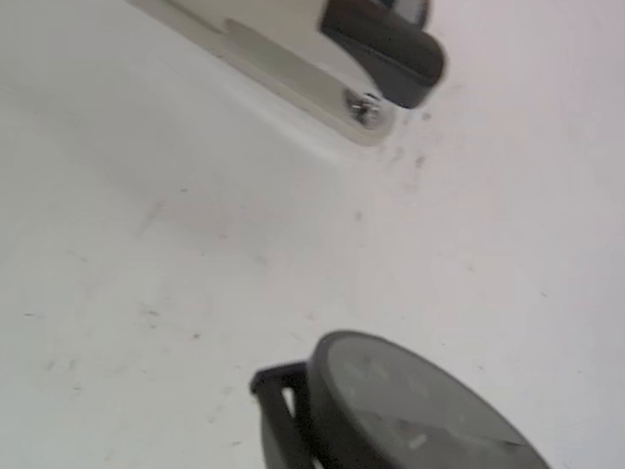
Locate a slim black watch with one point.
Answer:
[441,467]

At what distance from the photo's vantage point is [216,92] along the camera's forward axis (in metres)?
0.279

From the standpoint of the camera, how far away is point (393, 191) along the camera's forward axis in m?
0.319

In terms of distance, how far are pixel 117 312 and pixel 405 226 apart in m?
0.158

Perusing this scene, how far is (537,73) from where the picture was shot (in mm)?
396

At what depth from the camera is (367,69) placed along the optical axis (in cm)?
26.7

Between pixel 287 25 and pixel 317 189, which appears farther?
pixel 317 189

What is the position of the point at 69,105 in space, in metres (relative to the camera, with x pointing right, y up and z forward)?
(-0.106, 0.053, 0.244)

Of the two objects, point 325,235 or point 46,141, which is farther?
point 325,235

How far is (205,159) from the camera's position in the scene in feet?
0.885

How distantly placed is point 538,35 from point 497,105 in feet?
0.239

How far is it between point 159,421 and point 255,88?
0.505ft

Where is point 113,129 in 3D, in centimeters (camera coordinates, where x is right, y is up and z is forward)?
(-8.9, 4.4, 25.2)

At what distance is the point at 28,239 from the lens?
0.748 ft

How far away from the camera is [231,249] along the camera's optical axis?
269 mm

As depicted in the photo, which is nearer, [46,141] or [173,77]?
[46,141]

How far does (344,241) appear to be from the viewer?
29.9 centimetres

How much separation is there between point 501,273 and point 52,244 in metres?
0.246
